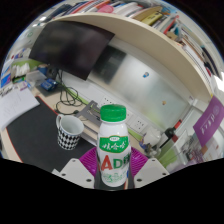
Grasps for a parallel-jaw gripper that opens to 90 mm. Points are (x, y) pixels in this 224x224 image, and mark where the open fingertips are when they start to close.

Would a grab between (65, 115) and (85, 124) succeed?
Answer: No

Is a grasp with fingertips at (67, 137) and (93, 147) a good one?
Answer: No

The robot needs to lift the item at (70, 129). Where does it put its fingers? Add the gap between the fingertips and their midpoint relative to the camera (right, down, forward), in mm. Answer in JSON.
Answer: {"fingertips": [[57, 125], [82, 134]], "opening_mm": 90, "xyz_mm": [-138, 61, 256]}

